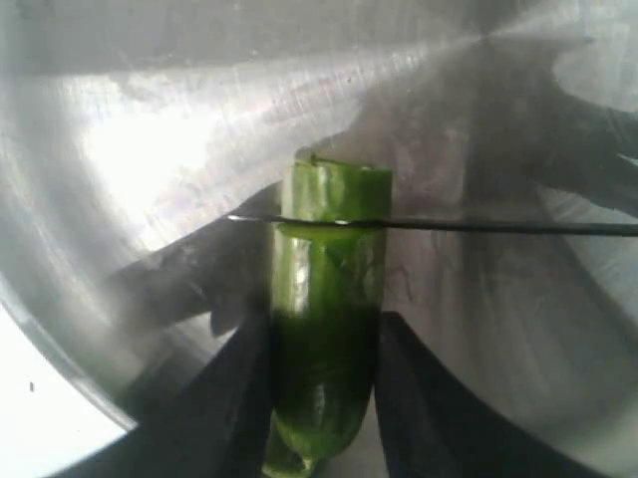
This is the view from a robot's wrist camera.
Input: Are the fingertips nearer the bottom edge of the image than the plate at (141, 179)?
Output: Yes.
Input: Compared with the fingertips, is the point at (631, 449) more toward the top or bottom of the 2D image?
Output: Bottom.
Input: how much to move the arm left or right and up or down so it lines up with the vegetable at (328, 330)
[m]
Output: Right: 0.001 metres; up: 0.015 metres.
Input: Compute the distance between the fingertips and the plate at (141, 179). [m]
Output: Roughly 0.060 metres.
